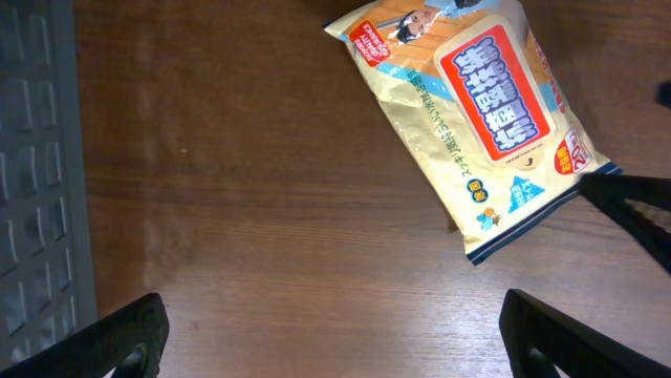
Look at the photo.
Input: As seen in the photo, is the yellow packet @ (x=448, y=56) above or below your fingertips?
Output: above
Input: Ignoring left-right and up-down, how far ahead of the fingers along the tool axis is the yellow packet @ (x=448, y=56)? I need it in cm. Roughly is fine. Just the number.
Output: 18
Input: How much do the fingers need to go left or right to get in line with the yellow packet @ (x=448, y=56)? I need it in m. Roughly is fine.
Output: 0.08 to the right
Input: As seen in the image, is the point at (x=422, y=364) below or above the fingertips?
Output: below
